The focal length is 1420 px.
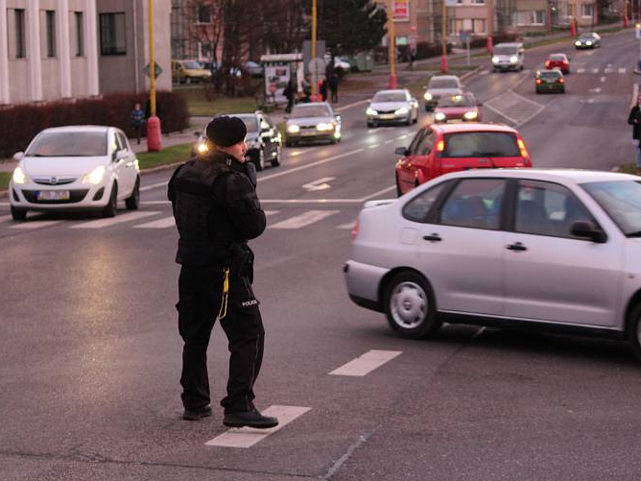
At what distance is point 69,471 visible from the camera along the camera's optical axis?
7230 mm

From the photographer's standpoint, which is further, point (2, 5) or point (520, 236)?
point (2, 5)

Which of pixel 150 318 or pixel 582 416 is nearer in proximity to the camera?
pixel 582 416

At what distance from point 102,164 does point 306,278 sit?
9.58m

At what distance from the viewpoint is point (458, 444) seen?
777 centimetres

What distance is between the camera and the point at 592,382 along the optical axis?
32.0ft

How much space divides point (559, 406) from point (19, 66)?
4784 centimetres

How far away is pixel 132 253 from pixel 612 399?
421 inches

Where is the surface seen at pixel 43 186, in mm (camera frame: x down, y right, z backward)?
(-917, -4726, -24192)

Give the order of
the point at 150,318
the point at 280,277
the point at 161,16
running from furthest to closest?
1. the point at 161,16
2. the point at 280,277
3. the point at 150,318

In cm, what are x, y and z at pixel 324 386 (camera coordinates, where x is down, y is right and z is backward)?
(99, 3, -965)

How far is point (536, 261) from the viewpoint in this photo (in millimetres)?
10952

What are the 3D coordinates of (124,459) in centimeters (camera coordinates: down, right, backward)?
(116, -104, -750)

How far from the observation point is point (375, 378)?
998 cm

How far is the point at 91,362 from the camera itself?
10705mm

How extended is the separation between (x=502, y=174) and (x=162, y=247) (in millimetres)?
8913

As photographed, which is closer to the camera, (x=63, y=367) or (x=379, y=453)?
(x=379, y=453)

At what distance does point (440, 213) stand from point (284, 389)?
2916mm

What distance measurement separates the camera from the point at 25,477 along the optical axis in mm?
7122

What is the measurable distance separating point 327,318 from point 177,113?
43831mm

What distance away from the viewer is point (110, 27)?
65.8 metres

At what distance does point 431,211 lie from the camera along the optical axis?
470 inches

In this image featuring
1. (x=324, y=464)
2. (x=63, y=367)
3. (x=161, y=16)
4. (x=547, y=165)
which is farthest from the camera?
(x=161, y=16)
